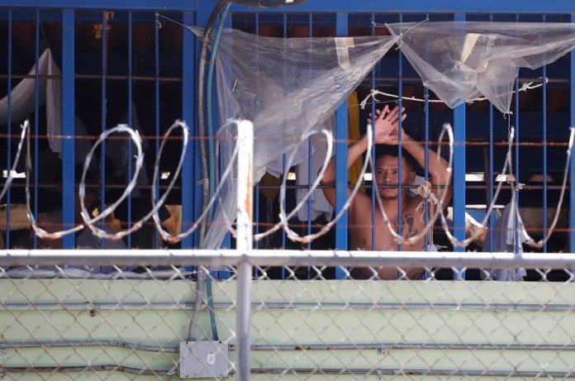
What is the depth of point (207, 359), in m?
10.352
